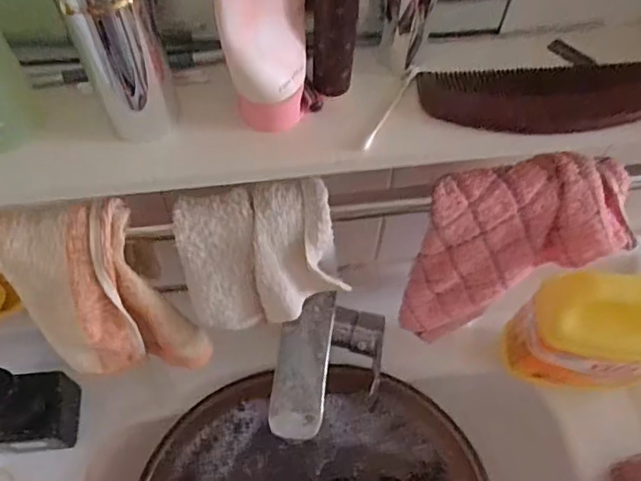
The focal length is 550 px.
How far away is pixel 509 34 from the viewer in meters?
0.358

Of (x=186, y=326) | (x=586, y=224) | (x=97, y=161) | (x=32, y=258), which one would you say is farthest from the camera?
(x=186, y=326)

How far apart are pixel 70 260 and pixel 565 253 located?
13.20 inches

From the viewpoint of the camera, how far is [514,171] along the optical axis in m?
0.383

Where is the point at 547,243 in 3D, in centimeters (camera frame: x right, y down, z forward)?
(16.7, 0.2, 40.7)

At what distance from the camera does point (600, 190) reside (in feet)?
1.240

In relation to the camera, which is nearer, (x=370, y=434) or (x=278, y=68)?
(x=278, y=68)

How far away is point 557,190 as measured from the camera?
378 mm

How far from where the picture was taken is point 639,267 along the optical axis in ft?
2.101

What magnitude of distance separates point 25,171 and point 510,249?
325 mm

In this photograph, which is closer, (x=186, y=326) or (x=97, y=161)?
(x=97, y=161)

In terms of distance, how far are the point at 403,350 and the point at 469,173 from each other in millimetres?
321

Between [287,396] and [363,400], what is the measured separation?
0.230 meters

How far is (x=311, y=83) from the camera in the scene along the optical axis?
31.9cm

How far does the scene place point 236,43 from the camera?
257mm

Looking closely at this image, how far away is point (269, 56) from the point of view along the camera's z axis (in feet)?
0.882

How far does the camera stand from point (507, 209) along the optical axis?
0.381 metres

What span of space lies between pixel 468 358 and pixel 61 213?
47.2 centimetres

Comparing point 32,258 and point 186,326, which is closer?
point 32,258

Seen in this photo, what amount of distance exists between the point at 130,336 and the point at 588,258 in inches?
13.44

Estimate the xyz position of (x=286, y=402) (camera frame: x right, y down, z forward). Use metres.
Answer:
(-0.024, 0.117, 0.401)

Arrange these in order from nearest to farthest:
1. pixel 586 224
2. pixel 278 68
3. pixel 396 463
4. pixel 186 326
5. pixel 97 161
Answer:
1. pixel 278 68
2. pixel 97 161
3. pixel 586 224
4. pixel 186 326
5. pixel 396 463

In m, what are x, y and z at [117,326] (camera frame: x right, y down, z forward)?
(-0.150, 0.063, 0.410)
